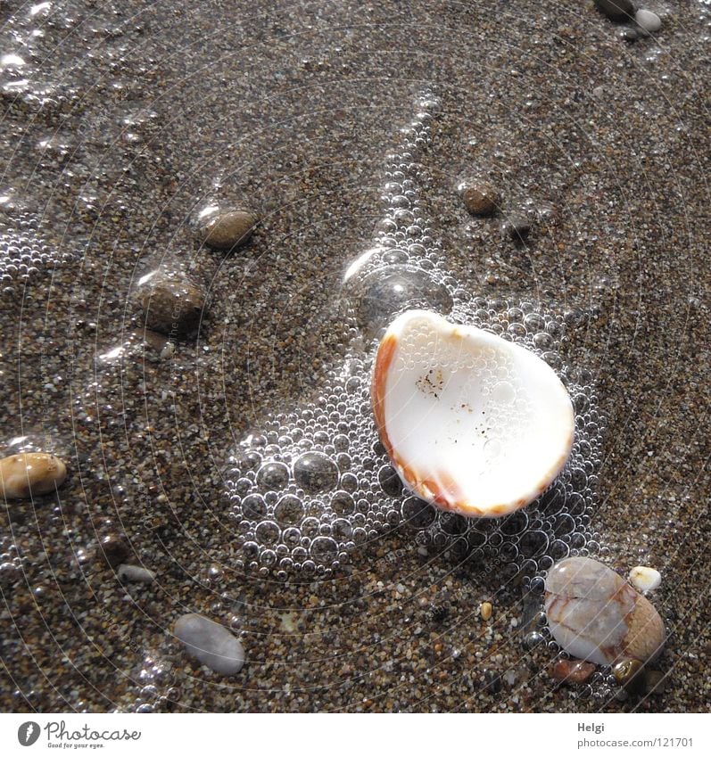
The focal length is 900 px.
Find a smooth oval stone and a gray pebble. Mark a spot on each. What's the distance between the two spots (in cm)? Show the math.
Smooth oval stone: pixel (599, 613), depth ~ 15.9 cm
Gray pebble: pixel (210, 644), depth ~ 15.5 cm
Gap in the image plane ~ 6.8 cm
Depth gap = 15.9 - 15.5 = 0.4 cm
Straight-line distance = sqrt(gap in the image plane**2 + depth gap**2) = sqrt(6.8**2 + 0.4**2) = 6.8 cm
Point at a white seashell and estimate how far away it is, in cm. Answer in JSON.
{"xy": [469, 415], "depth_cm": 16.8}
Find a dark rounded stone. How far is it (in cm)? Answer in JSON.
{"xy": [171, 303], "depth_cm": 17.3}
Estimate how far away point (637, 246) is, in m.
0.19
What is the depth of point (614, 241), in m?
0.19
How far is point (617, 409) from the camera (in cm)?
17.9
